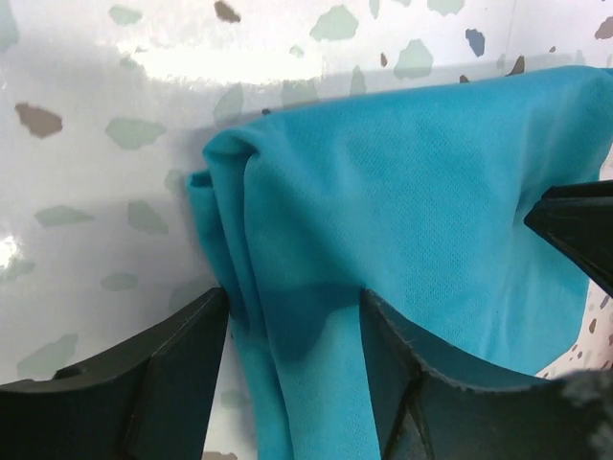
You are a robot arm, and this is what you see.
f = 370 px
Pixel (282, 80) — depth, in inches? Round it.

~5 in

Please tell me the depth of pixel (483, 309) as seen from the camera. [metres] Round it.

~0.19 m

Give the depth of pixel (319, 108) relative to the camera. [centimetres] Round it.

~12 cm

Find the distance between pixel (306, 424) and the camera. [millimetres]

~159 mm

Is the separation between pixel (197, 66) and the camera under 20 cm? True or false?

true

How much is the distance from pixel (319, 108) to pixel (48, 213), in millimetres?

~91 mm

